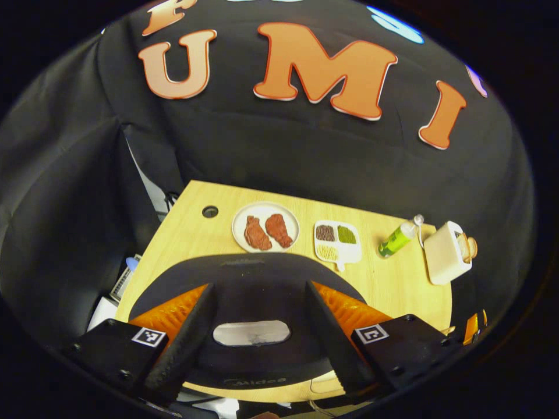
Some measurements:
distance camera to the bottle seen at column 397, row 240 ... 48.9 centimetres
range to the surface at column 305, row 250 ... 55.3 centimetres
the surface at column 212, row 248 distance to camera ... 50.9 centimetres
camera range to the surface at column 358, row 267 ... 52.6 centimetres
estimated depth of the dish seen at column 337, row 247 ... 56.8 centimetres
depth of the plate seen at column 265, row 210 ... 63.3 centimetres
the surface at column 144, row 279 vs the surface at column 166, row 102 farther ... The surface at column 166, row 102
the surface at column 236, row 121 camera depth ... 53.4 centimetres
